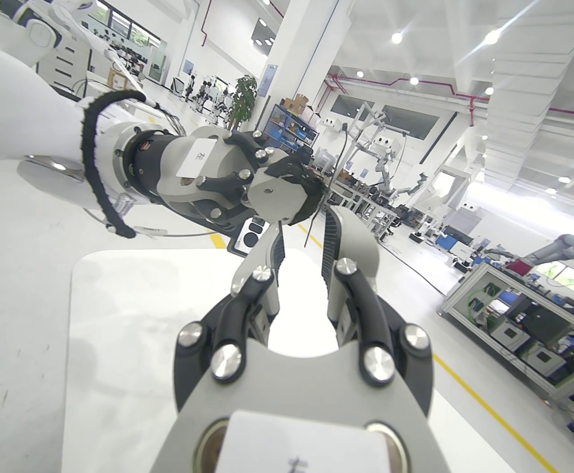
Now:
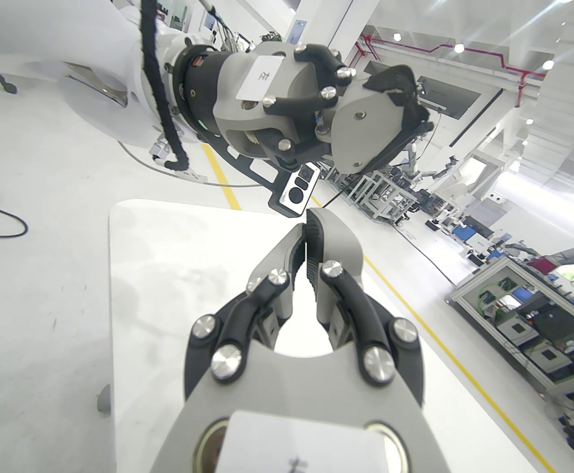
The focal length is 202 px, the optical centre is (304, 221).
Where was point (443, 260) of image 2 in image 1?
[431, 271]
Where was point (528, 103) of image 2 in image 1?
[480, 122]
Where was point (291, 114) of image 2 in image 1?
[218, 190]
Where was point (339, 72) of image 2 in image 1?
[257, 154]
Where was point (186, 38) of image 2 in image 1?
[136, 127]
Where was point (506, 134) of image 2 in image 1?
[467, 149]
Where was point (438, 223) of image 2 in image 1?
[421, 235]
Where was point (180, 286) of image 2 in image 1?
[145, 339]
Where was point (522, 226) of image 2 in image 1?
[497, 230]
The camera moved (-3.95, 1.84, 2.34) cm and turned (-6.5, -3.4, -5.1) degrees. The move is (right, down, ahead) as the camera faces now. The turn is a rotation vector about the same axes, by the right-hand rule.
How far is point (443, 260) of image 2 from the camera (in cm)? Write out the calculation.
Match in image 1: (431, 271)
Lens distortion: small
Without the rotation = (431, 271) rotated by (6.5, 3.4, 5.1) degrees = (441, 260)
Disparity in x = 441 − 443 = -2 px, too small to triangulate
Depth ≈ 446.8 cm
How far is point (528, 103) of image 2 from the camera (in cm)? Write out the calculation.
Match in image 1: (480, 122)
Lens distortion: small
Without the rotation = (480, 122) rotated by (6.5, 3.4, 5.1) degrees = (525, 104)
Disparity in x = 525 − 528 = -3 px, too small to triangulate
Depth ≈ 436.3 cm
